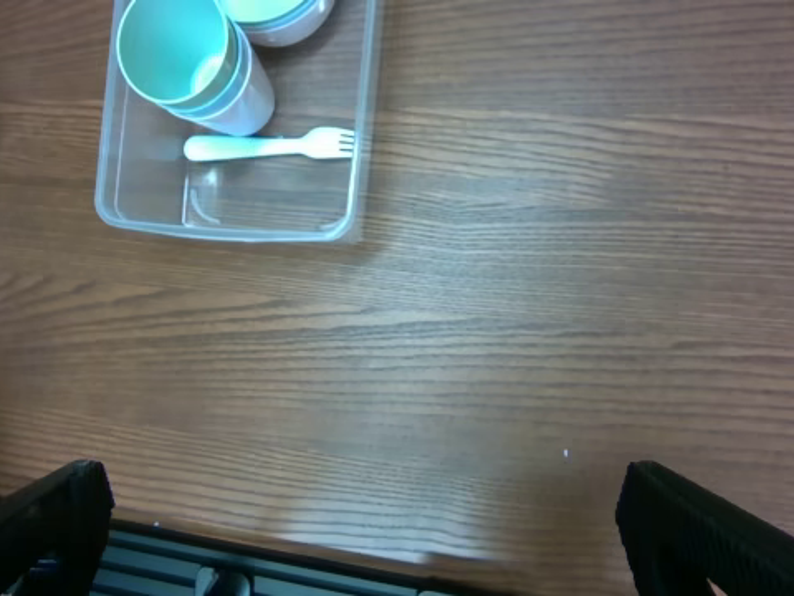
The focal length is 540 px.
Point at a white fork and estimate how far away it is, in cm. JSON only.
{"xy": [330, 141], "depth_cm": 42.6}
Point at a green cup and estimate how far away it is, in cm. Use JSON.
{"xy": [174, 43], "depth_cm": 36.9}
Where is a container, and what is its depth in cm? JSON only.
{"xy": [278, 199], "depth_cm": 44.9}
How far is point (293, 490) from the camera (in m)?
0.435
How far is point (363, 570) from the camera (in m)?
0.417
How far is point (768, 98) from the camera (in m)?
0.383
